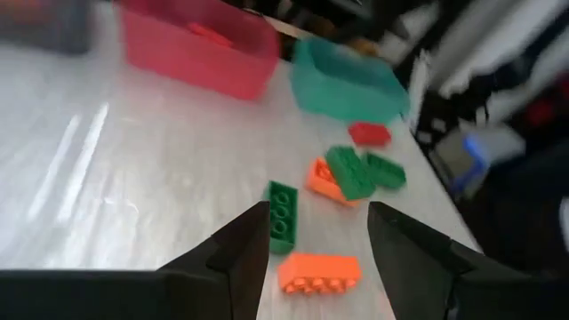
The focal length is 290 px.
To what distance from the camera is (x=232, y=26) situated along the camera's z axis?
1.421ft

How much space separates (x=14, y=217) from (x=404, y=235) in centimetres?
25.0

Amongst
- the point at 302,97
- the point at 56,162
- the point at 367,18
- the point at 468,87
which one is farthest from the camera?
the point at 468,87

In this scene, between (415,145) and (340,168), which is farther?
(415,145)

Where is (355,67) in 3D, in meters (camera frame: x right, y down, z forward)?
(0.121, -0.171, 0.509)

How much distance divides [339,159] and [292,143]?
0.244ft

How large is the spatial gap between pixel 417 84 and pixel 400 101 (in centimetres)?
13.9

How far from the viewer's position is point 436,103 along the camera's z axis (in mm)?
663

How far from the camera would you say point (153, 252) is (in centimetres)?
21.9

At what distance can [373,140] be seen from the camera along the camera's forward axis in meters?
0.45

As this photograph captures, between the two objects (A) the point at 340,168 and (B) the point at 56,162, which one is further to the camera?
(A) the point at 340,168

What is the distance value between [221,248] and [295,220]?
204mm

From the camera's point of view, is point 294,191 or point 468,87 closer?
point 294,191

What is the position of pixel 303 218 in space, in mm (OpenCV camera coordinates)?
(17, 57, 302)

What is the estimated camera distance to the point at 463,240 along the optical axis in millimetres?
393

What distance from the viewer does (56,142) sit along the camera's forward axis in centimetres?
24.1

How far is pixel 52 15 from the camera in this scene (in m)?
0.27

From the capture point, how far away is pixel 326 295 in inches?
10.11

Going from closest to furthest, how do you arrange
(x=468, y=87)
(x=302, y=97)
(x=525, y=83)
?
(x=302, y=97)
(x=525, y=83)
(x=468, y=87)

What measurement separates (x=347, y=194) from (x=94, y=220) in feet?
0.76

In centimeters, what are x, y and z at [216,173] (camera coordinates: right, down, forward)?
(-7.1, 1.0, 29.1)

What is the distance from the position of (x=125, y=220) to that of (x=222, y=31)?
325 millimetres

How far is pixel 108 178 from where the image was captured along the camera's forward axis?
241mm
